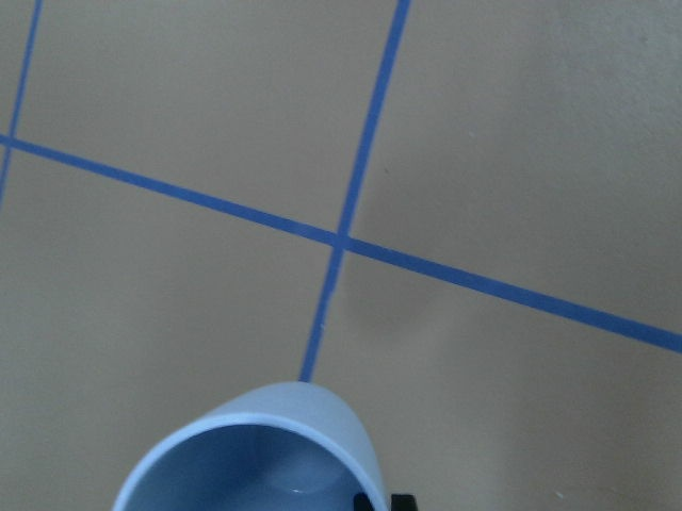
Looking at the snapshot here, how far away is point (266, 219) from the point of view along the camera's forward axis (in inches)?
15.04

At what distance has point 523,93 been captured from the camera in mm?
315

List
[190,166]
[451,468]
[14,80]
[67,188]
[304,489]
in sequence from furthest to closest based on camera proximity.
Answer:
[14,80] > [67,188] > [190,166] > [451,468] > [304,489]

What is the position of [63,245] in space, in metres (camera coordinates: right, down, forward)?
(-0.261, -0.008, 0.462)

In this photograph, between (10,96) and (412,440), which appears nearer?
(412,440)

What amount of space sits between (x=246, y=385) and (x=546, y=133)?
11.02 inches

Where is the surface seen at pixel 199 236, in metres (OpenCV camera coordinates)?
(-0.117, -0.014, 0.406)

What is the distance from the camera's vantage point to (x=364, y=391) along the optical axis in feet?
1.139

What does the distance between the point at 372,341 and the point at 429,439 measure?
0.246ft

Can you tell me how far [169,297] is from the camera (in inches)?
16.34

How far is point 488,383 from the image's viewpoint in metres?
0.316

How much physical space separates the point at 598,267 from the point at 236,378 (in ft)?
0.885

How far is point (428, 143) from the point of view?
13.28 inches

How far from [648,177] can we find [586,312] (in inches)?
3.42

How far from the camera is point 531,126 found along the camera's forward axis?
1.027 ft

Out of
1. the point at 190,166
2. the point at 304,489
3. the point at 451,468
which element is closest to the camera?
the point at 304,489

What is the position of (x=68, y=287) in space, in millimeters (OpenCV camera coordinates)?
(-253, 32, 456)

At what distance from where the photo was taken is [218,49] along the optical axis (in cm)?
40.6

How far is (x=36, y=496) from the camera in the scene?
46.4 cm

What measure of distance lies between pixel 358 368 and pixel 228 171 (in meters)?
0.187

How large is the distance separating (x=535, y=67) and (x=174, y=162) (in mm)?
289

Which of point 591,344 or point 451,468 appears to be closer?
point 591,344

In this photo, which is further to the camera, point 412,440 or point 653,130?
point 412,440
